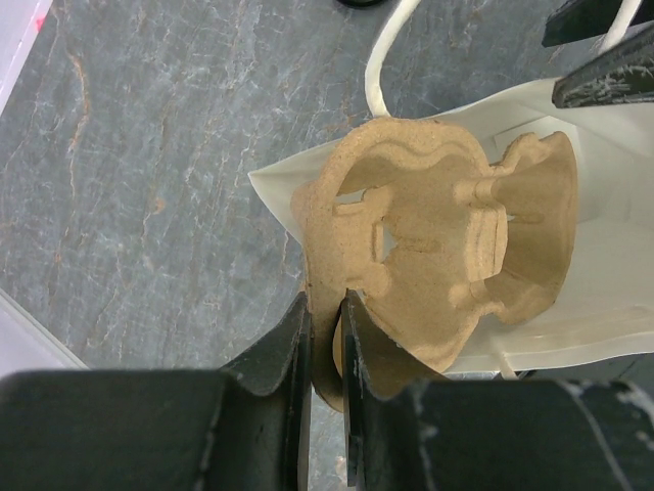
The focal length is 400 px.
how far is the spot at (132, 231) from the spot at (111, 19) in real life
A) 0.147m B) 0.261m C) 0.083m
B)

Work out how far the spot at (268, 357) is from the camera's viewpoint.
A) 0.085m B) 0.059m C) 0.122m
A)

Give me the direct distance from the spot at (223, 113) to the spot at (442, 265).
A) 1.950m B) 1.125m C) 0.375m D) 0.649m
C)

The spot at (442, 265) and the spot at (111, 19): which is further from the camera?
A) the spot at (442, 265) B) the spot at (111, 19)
B)

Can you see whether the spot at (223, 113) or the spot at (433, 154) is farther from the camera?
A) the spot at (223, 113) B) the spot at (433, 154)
A)

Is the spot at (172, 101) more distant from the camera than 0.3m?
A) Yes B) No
A)

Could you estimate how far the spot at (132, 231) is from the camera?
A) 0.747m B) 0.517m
B)

